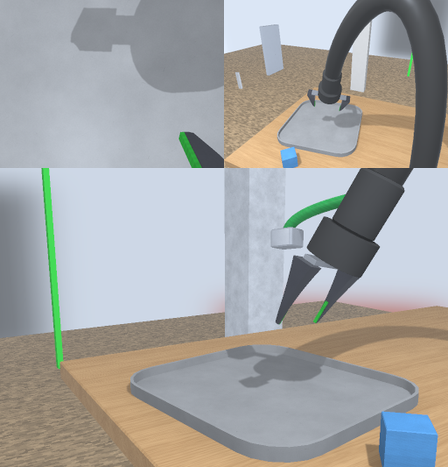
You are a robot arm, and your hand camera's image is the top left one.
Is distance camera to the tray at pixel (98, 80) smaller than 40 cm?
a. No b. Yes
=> b
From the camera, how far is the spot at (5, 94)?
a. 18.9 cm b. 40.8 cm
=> a
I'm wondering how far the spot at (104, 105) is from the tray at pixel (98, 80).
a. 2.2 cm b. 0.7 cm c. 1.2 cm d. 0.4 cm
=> a
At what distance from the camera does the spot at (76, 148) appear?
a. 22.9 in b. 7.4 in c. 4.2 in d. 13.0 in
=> b
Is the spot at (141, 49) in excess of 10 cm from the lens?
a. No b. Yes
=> b
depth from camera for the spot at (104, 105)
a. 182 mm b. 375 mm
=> a
